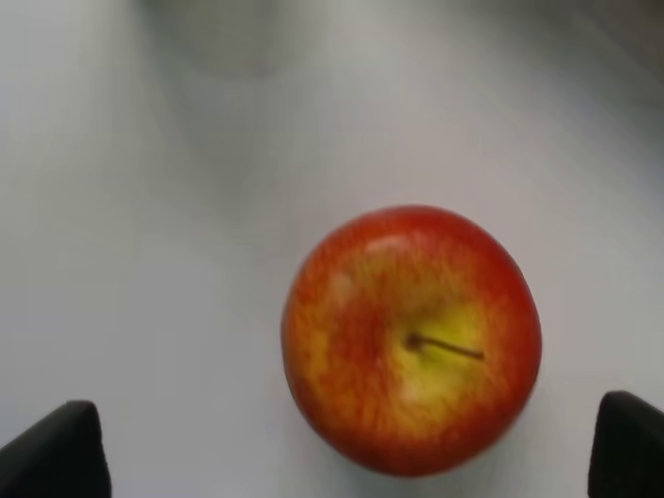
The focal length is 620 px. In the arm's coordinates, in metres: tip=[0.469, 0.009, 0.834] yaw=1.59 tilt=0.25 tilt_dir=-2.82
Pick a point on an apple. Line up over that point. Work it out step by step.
Apple: pixel (412, 338)
Spot straight below the gripper: (360, 337)
Gap right in the picture: about 0.015 m
Gap up in the picture: about -0.002 m
Picture right, in the arm's axes = (cos(yaw), sin(yaw)) = (cos(1.59), sin(1.59)) = (-0.019, 1.000)
Picture up, in the arm's axes = (-sin(yaw), cos(yaw)) = (-1.000, -0.019)
Move = gap right * picture right + gap up * picture up = 0.015 * (-0.019, 1.000) + (-0.002) * (-1.000, -0.019) = (0.002, 0.015) m
New position = tip + move = (0.469, 0.009) + (0.002, 0.015) = (0.471, 0.024) m
Length of the move = sqrt(0.002^2 + 0.015^2) = 0.015 m
Lined up before the move (within 0.02 m)? 0.015 < 0.02, so yes
